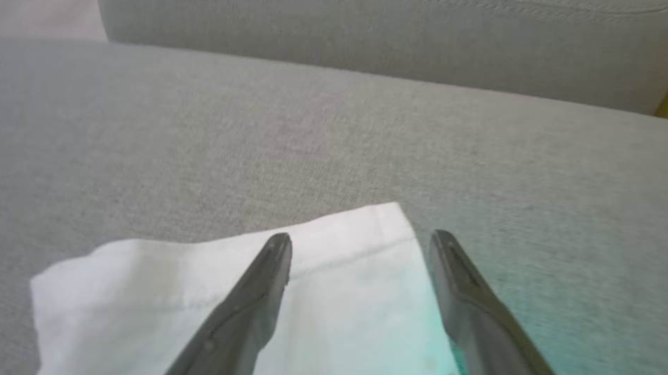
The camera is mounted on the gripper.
| depth of point 531,226 | 0.115m. |
| depth of point 128,145 | 0.158m. |
| depth of point 617,40 | 0.250m. |
| depth of point 189,141 | 0.155m. |
| depth of point 101,197 | 0.142m. |
